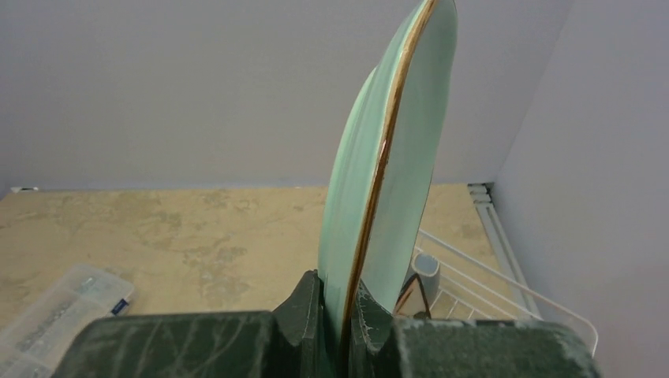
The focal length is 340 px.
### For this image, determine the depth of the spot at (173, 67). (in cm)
62.8

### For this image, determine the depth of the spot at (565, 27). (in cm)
57.7

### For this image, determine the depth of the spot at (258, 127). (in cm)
72.0

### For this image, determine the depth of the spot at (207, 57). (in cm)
61.4

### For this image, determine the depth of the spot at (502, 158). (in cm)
78.9

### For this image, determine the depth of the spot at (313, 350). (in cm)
7.4

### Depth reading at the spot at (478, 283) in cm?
63.1

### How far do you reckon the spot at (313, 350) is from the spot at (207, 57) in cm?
65.3

